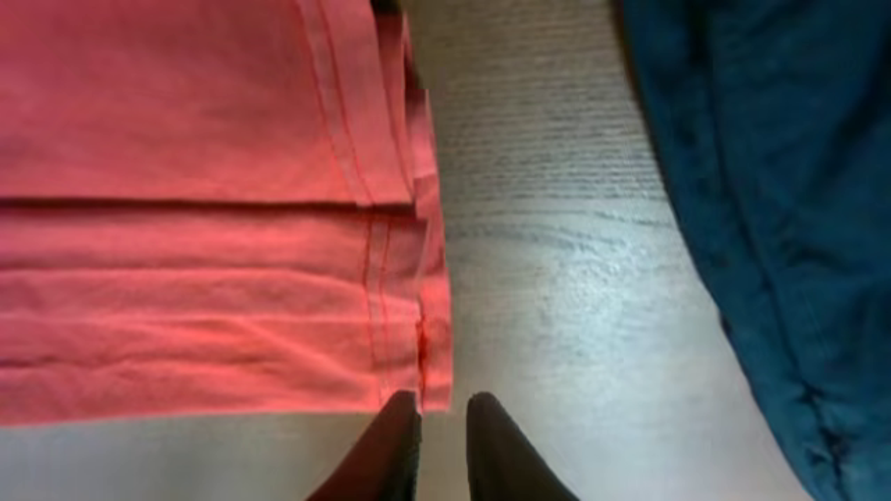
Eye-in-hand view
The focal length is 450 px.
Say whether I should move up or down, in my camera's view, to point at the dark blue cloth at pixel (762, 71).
Shift up, then it points at the dark blue cloth at pixel (762, 71).
